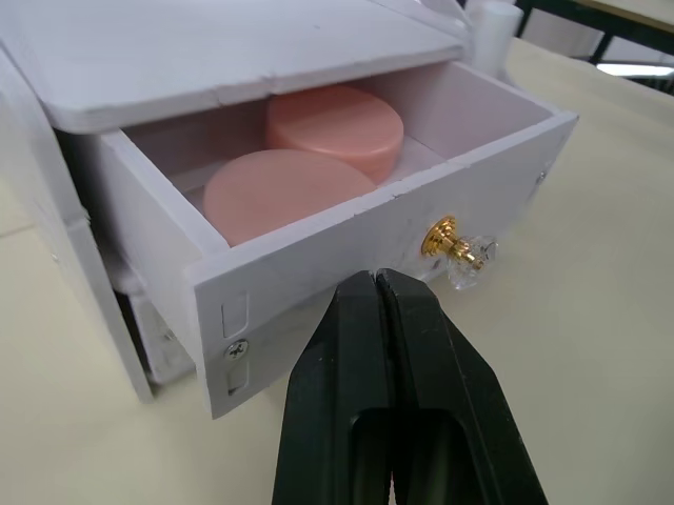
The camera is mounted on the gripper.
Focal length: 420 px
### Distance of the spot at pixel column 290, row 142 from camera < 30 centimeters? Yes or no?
Yes

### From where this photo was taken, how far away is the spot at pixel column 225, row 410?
9.9 centimeters

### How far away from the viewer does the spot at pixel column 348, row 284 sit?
8.7 centimeters

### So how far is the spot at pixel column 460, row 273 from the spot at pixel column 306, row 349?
6.4 centimeters

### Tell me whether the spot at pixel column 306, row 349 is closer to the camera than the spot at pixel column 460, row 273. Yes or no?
Yes

